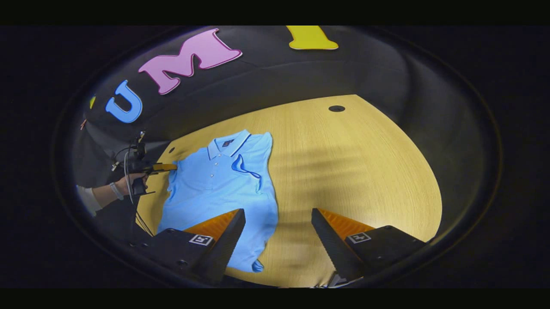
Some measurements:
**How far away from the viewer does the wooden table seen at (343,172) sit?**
266 mm

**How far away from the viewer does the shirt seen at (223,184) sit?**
336 mm

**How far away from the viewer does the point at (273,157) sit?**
359 mm

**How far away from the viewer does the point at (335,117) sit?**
402 mm

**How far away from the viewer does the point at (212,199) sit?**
312 mm

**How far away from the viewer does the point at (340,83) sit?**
465 mm

